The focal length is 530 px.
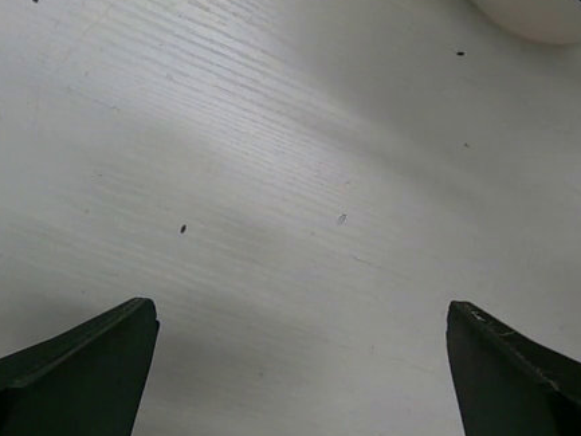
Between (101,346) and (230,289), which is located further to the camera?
(230,289)

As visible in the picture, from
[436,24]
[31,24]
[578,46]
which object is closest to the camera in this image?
[31,24]

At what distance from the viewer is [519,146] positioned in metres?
0.273

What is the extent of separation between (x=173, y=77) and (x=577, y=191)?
0.221 metres

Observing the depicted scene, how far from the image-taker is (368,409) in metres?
0.265

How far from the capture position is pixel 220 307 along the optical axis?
24.0 cm

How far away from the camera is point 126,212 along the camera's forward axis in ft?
0.742

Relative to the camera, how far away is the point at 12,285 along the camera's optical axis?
0.218 metres

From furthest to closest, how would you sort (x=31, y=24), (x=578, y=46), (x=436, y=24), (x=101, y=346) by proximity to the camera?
(x=578, y=46), (x=436, y=24), (x=31, y=24), (x=101, y=346)

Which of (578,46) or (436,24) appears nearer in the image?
(436,24)

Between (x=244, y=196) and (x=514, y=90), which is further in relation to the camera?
(x=514, y=90)

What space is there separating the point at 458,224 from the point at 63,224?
18.5cm

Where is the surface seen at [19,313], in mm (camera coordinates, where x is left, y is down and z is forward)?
(111, 39, 219)

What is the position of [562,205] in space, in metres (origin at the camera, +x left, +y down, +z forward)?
(-0.151, -0.007, 0.284)

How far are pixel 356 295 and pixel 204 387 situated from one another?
0.276 feet

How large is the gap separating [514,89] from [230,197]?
156 mm

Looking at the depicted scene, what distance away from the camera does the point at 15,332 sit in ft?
0.719

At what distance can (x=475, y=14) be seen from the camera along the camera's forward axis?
25.8 cm

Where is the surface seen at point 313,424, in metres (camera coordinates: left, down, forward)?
(-0.012, 0.104, 0.258)

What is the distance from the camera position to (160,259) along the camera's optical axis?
0.760 feet

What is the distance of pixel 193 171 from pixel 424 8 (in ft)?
0.435

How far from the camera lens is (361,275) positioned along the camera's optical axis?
0.842 feet

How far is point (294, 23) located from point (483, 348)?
6.83 inches
